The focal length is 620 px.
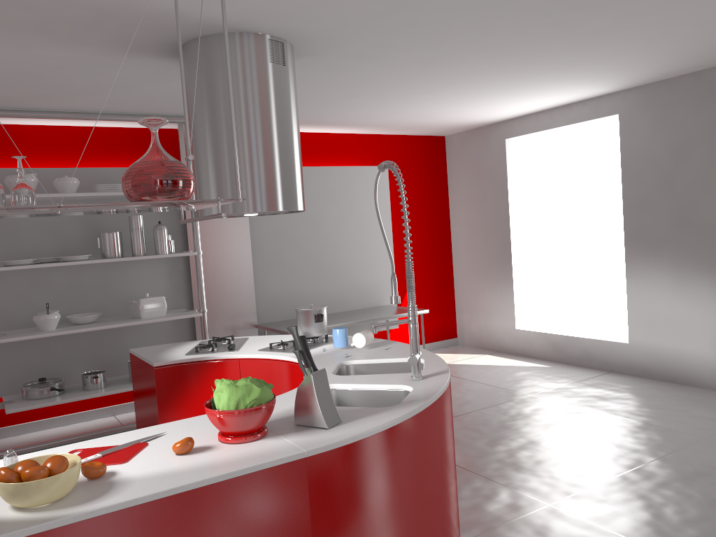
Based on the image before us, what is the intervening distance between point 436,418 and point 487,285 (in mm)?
5081

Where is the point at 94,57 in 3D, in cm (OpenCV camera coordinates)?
(-150, -120, 353)

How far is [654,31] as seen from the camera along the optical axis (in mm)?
3801

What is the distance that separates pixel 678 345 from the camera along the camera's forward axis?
533 centimetres

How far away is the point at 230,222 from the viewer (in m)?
5.80

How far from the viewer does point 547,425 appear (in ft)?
14.9

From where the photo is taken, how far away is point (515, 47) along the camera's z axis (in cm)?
394

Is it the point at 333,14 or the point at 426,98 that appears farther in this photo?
the point at 426,98

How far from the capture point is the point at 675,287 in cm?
531

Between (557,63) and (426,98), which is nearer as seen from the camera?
(557,63)

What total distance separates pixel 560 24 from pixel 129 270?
391 centimetres

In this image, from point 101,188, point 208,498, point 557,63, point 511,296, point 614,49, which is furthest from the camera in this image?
point 511,296

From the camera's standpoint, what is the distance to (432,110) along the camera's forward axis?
5861 mm

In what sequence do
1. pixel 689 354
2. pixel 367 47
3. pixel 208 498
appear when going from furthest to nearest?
pixel 689 354 > pixel 367 47 > pixel 208 498

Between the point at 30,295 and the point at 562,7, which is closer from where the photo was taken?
the point at 562,7

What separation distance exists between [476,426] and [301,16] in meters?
3.10

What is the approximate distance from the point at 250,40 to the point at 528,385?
12.8ft

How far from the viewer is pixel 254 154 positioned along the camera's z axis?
3318 millimetres

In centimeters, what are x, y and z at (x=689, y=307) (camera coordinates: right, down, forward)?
(279, 33, 521)

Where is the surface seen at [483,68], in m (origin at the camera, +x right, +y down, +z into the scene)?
(0.89, -1.42, 4.42)

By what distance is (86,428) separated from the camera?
5286mm

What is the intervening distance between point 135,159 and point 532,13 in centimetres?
384

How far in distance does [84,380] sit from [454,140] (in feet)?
16.0
